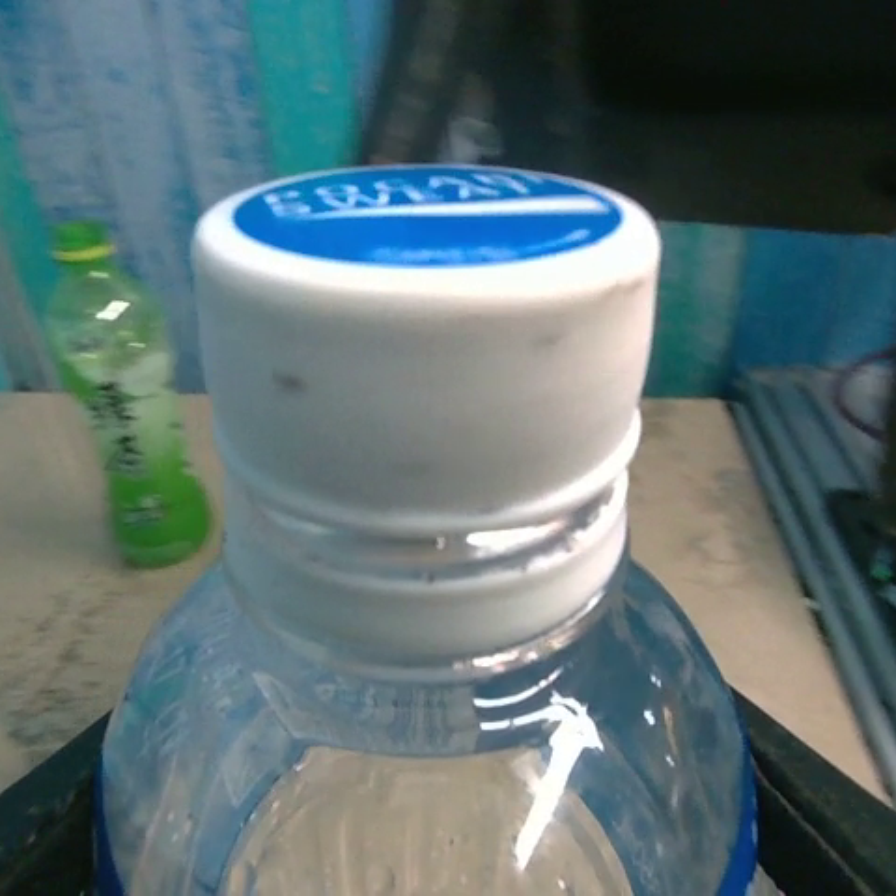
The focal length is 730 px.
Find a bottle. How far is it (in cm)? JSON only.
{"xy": [105, 325], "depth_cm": 40.2}
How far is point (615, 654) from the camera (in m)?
0.07
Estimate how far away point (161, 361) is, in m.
0.43
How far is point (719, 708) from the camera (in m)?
0.07
